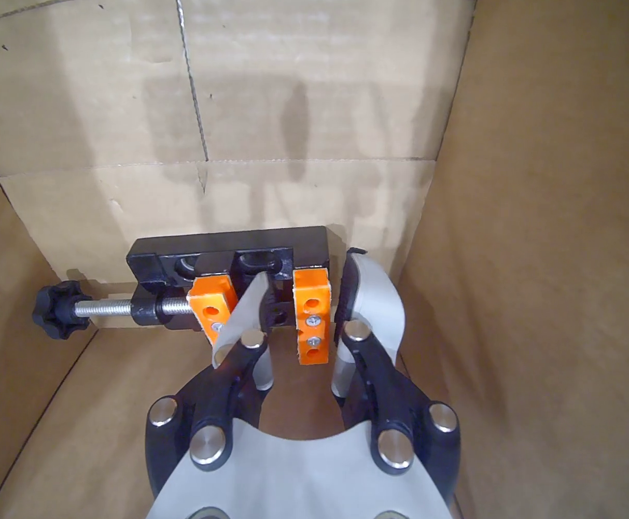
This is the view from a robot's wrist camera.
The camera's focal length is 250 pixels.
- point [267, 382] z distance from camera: 8.9 centimeters
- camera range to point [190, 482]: 5.2 centimeters
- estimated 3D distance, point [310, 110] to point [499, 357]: 12.1 centimeters
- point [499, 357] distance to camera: 8.8 centimeters
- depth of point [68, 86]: 9.2 centimeters
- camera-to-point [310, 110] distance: 10.8 centimeters
